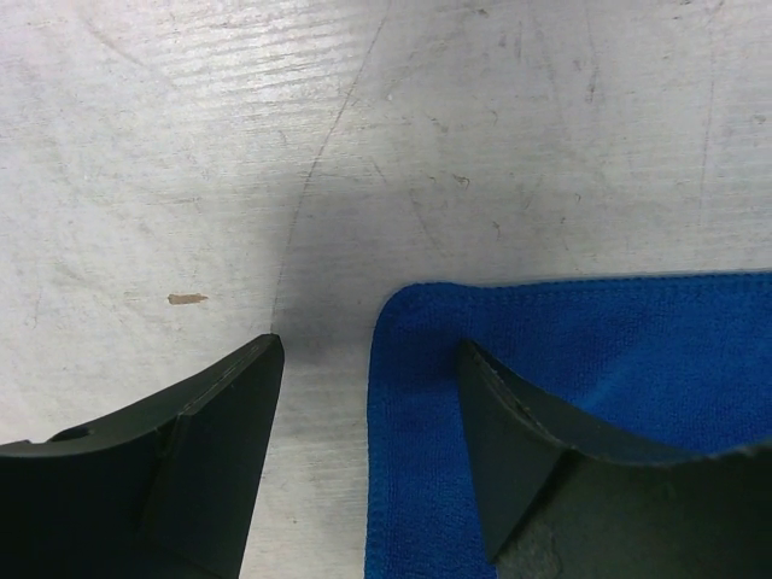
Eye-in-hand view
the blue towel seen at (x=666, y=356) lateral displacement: 3.7in right
